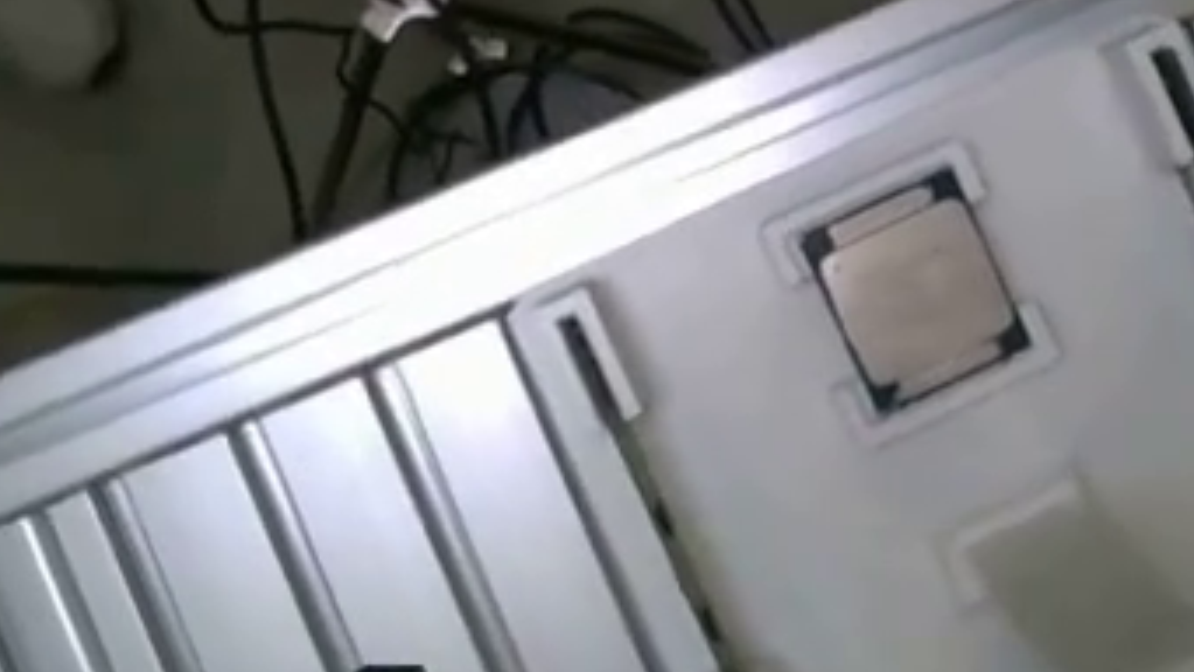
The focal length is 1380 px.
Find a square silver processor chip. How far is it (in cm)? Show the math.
Position in the image: (908, 271)
Edge pixels: (874, 205), (955, 383)
Size in the image = √((955 - 874)² + (383 - 205)²) = 196 px
True size ≈ 5.1 cm
Distance = focal length × true size / size in the image = 1380 × 5.1 / 196 = 35.9 cm
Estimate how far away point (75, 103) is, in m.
1.211
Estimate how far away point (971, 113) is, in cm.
37.3
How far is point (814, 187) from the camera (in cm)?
36.8
